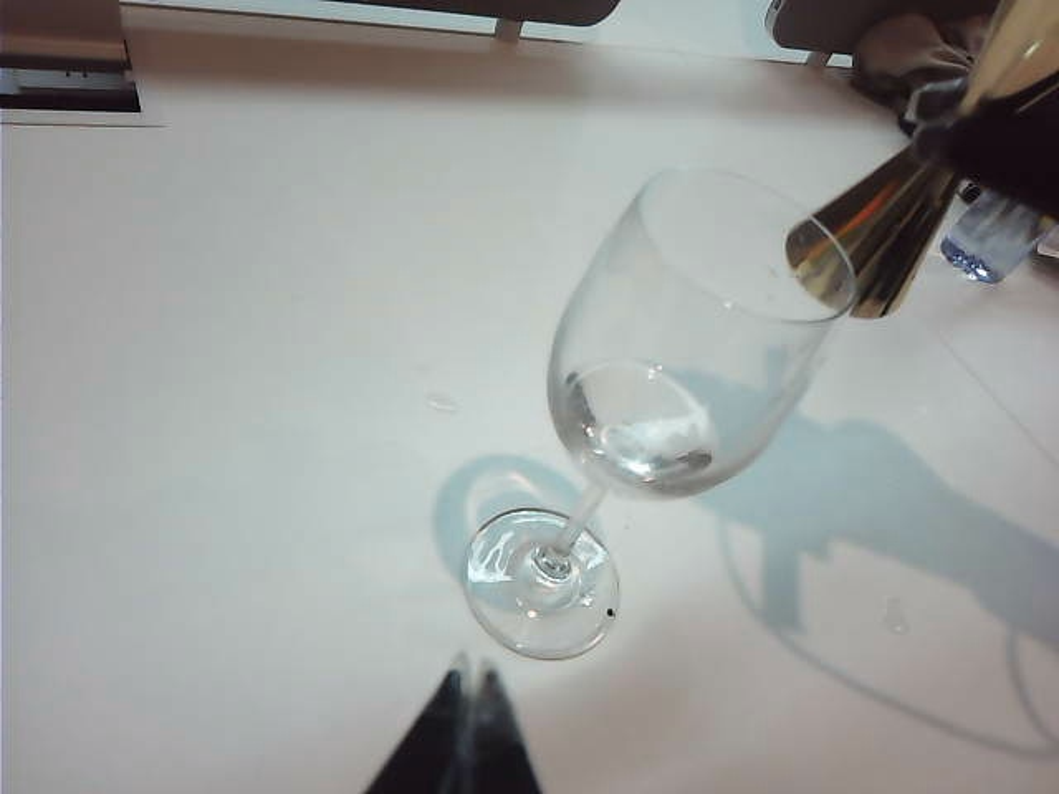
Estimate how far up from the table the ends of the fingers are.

approx. 8.3 inches

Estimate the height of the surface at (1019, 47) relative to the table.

approx. 9.8 inches

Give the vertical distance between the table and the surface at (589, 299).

approx. 6.7 inches

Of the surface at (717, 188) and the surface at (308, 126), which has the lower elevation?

the surface at (308, 126)

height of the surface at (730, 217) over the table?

approx. 7.6 inches

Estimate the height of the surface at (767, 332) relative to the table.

approx. 7.7 inches

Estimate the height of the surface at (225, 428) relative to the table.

approx. 0.0 inches

